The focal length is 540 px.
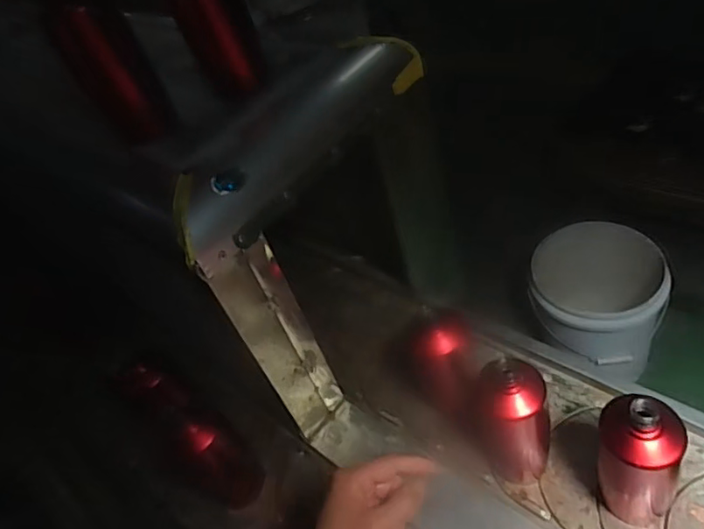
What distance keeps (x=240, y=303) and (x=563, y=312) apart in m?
0.992

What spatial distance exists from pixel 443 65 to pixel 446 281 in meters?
1.307

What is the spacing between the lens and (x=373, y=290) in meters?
1.010

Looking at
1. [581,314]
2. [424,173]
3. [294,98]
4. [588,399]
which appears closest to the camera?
[294,98]

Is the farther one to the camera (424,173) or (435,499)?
(424,173)

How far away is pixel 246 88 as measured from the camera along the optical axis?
668mm

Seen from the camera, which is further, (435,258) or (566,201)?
(566,201)

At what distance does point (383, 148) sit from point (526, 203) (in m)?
1.484

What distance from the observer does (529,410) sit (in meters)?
0.622

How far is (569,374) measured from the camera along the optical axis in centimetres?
81.0

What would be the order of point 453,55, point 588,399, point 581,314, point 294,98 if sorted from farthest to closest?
point 453,55, point 581,314, point 588,399, point 294,98

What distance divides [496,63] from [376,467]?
1874mm

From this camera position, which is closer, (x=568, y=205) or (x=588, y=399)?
(x=588, y=399)

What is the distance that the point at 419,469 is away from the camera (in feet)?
1.584

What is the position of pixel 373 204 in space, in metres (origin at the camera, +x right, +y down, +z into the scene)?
(0.044, -0.126, 1.097)

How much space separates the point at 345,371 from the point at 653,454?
0.464m

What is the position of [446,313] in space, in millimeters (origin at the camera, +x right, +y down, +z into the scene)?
(123, 61, 713)

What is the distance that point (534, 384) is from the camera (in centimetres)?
61.6

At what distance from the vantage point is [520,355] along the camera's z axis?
2.844ft

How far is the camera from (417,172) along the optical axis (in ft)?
2.762

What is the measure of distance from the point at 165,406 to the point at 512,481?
1.652ft

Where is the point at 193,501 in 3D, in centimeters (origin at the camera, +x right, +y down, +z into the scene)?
(-22.7, 33.5, 81.4)

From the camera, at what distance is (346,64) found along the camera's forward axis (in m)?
0.684
